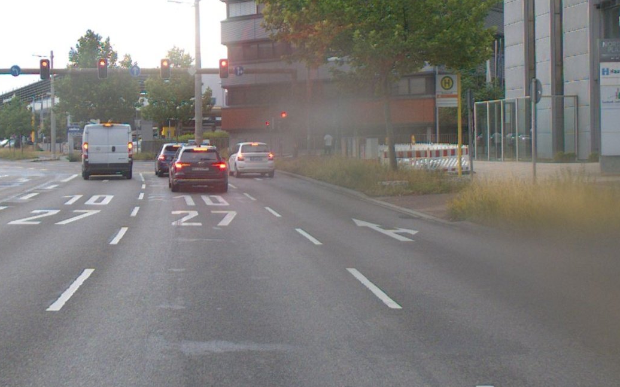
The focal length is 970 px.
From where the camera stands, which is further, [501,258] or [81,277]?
[501,258]

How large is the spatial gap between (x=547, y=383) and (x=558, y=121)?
146ft

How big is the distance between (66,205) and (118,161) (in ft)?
53.9

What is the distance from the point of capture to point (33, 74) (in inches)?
2047

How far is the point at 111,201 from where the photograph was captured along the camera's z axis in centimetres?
2508

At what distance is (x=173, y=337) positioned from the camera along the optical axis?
7.77m

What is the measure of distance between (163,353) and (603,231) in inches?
350

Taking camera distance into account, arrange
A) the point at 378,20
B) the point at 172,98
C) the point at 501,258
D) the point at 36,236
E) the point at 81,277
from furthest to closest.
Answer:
the point at 172,98 → the point at 378,20 → the point at 36,236 → the point at 501,258 → the point at 81,277

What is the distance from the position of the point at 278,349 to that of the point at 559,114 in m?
44.3

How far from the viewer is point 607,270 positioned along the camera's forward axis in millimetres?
12584

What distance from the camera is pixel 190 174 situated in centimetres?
2959

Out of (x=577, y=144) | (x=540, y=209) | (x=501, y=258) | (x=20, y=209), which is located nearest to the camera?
(x=501, y=258)

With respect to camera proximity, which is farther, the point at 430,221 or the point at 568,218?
the point at 430,221

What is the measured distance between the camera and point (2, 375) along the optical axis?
20.8ft

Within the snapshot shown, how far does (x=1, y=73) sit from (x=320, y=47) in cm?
2558

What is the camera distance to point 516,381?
258 inches

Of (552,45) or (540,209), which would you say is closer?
(540,209)

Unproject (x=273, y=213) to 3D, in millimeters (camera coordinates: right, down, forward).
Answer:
(-816, 430, 21788)

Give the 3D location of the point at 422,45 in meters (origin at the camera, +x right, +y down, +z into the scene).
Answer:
(3.41, -4.28, 29.31)

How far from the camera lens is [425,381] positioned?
6.47 meters

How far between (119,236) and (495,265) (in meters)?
6.33

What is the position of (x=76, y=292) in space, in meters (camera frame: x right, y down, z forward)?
(-2.42, 0.98, 9.98)

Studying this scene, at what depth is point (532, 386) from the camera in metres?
6.46
